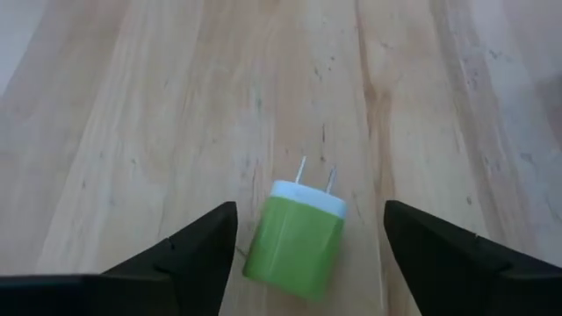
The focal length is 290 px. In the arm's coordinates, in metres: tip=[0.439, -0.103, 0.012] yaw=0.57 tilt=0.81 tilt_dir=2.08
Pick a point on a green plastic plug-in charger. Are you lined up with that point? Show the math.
Green plastic plug-in charger: at (294, 239)
Going straight down, the gripper lands at: (309, 210)
Error right in the image ≈ -0.007 m
Error up in the image ≈ -0.015 m
Image right, in the arm's axes = (cos(yaw), sin(yaw)) = (cos(0.57), sin(0.57)) = (0.842, 0.540)
Image up, in the arm's axes = (-sin(yaw), cos(yaw)) = (-0.540, 0.842)
Move = error right · image right + error up · image up = -0.007 · (0.842, 0.540) + (-0.015) · (-0.540, 0.842) = (0.002, -0.016) m
Goal = tip + move = (0.439, -0.103) + (0.002, -0.016) = (0.441, -0.119) m
Length of the move = √(0.002² + (-0.016)²) = 0.016 m
Lined up (within 0.02 m)? 0.016 < 0.02, so yes
